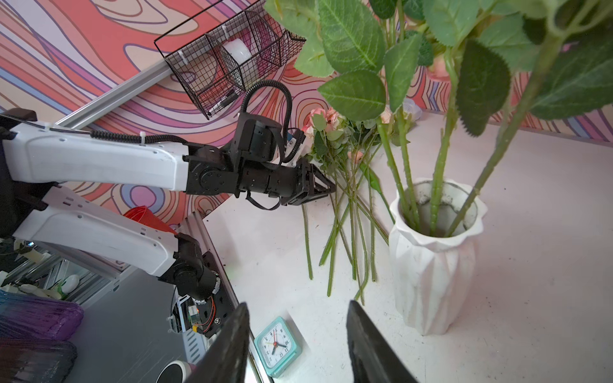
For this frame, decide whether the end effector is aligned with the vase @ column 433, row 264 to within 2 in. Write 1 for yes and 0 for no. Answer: 0
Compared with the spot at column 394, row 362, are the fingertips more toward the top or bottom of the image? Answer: top
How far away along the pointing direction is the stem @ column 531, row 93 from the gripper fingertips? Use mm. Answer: 43 mm
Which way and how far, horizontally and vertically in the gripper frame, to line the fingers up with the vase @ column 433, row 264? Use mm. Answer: right 125 mm, down 52 mm
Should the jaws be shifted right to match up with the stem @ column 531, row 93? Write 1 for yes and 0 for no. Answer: 1
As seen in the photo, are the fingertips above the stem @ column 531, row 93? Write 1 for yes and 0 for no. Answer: 0
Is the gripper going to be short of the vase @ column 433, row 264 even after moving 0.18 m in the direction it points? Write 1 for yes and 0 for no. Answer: 0
